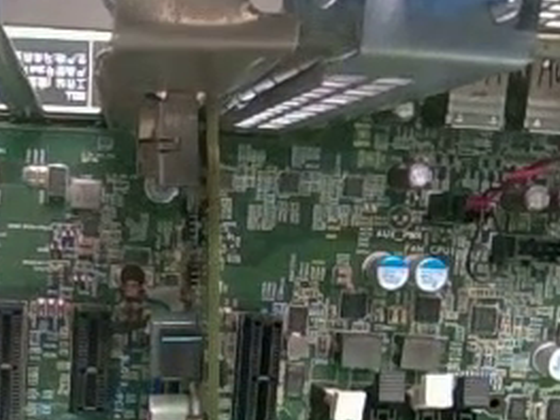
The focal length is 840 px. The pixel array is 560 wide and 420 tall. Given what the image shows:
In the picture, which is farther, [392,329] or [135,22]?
[392,329]

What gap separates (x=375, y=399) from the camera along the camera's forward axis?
0.201m

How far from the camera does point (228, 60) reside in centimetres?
11.2

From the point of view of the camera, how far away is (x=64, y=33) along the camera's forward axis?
10.1 centimetres

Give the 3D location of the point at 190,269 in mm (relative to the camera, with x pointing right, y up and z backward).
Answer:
(-22, -14, -205)

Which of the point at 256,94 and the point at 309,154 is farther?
the point at 309,154

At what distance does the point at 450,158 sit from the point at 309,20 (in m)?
0.123

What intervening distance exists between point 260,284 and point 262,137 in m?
0.035

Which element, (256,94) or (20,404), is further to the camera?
(20,404)

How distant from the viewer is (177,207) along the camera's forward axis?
0.671ft

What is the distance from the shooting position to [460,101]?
202mm

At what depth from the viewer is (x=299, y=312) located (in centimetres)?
21.1

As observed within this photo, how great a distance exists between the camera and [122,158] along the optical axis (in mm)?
202

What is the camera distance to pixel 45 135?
197 mm

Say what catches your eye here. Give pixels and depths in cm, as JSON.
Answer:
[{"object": "green motherboard", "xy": [507, 295], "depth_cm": 22.3}]

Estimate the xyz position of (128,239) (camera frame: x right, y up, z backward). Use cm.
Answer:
(-3.7, -0.7, -20.2)

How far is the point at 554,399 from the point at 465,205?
0.059m

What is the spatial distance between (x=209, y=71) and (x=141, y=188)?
0.083 meters
